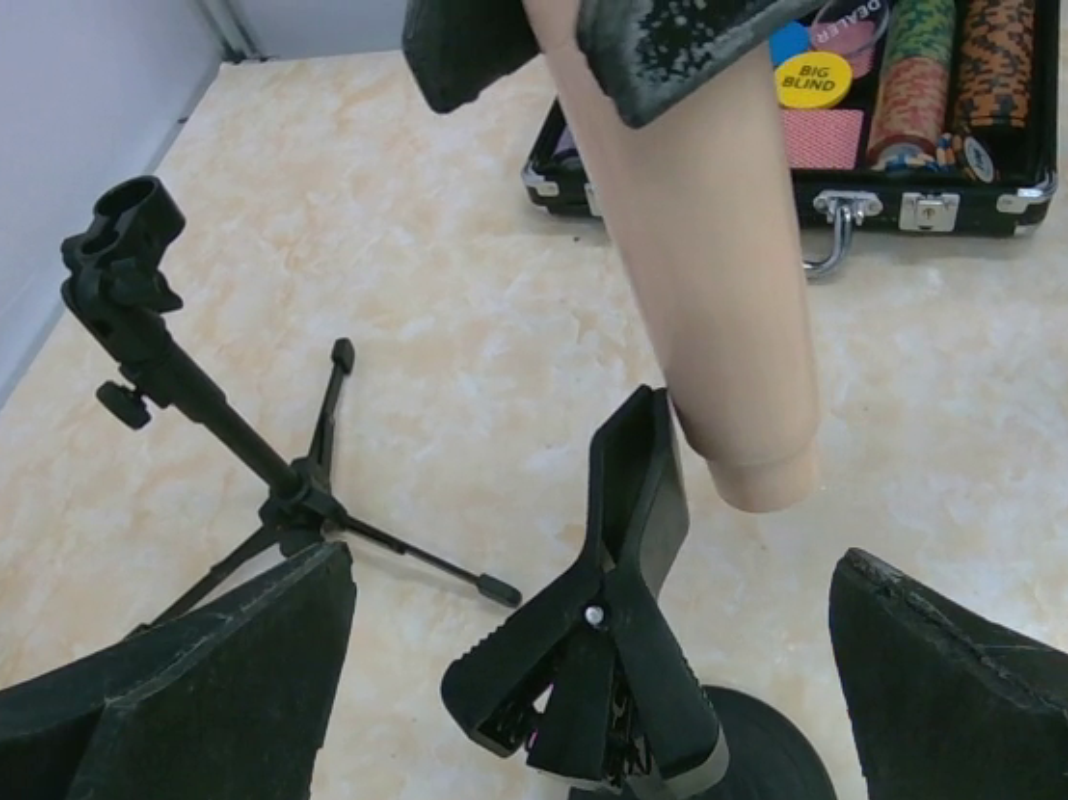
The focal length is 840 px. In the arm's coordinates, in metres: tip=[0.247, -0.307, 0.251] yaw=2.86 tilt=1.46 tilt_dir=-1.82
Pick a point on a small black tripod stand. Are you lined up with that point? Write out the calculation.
Small black tripod stand: pixel (116, 290)
Going straight down, the gripper lands at: (597, 597)
Gap right in the image ≈ -0.183 m
Gap up in the image ≈ 0.149 m
Image right, in the arm's axes = (cos(yaw), sin(yaw)) = (cos(2.86), sin(2.86)) = (-0.961, 0.278)
Image up, in the arm's axes = (-sin(yaw), cos(yaw)) = (-0.278, -0.961)
Move = gap right * image right + gap up * image up = -0.183 * (-0.961, 0.278) + 0.149 * (-0.278, -0.961) = (0.134, -0.194) m
Goal = tip + move = (0.247, -0.307) + (0.134, -0.194) = (0.381, -0.501) m
Length of the move = sqrt(0.134^2 + (-0.194)^2) = 0.236 m
Lined up (within 0.02 m)? 0.236 >= 0.02, so no
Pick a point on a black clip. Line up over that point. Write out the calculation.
Black clip: pixel (621, 733)
Going straight down, the gripper lands at: (597, 597)
Gap right in the image ≈ 0.001 m
Gap up in the image ≈ -0.023 m
Image right, in the arm's axes = (cos(yaw), sin(yaw)) = (cos(2.86), sin(2.86)) = (-0.961, 0.278)
Image up, in the arm's axes = (-sin(yaw), cos(yaw)) = (-0.278, -0.961)
Move = gap right * image right + gap up * image up = 0.001 * (-0.961, 0.278) + (-0.023) * (-0.278, -0.961) = (0.005, 0.022) m
Goal = tip + move = (0.247, -0.307) + (0.005, 0.022) = (0.252, -0.285) m
Length of the move = sqrt(0.005^2 + 0.022^2) = 0.023 m
Lined up to begin with (within 0.02 m)? 0.023 >= 0.02, so no
